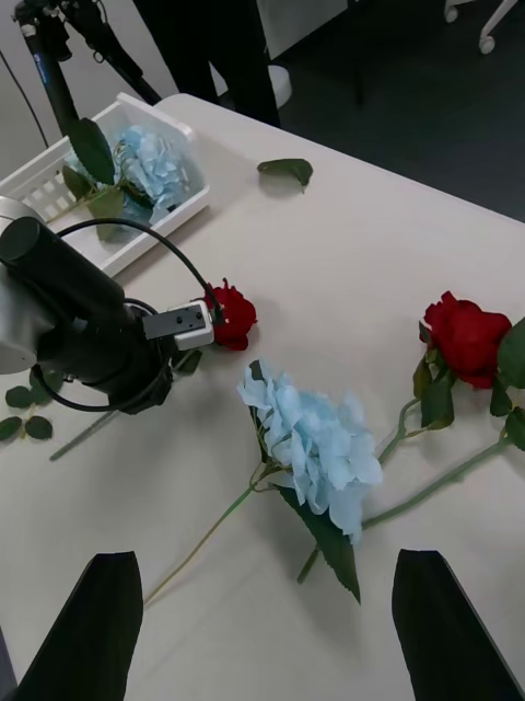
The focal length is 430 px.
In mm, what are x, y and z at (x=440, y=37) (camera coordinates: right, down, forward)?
(899, -1542, 2086)

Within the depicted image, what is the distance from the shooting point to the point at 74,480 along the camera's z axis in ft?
1.632

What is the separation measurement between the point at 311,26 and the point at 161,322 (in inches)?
106.67

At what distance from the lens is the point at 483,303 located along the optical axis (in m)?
0.467

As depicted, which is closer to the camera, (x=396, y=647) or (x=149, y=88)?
(x=396, y=647)

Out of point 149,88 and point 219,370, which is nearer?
point 219,370

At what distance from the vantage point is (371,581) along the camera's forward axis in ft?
1.181

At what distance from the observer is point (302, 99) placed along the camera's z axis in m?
2.160

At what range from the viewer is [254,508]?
42.1cm

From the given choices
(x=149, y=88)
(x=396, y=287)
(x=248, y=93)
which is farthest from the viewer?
(x=248, y=93)

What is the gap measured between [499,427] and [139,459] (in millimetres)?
373

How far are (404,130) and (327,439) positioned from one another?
6.168ft

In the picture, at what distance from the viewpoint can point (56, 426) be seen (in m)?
0.547

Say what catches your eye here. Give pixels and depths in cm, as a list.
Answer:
- blue hydrangea (313, 445): 31.8 cm

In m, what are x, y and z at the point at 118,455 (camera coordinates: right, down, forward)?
(-0.160, 0.120, 0.498)

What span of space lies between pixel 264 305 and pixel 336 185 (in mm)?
233

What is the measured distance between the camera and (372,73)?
6.894ft

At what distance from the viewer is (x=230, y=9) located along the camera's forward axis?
45.86 inches
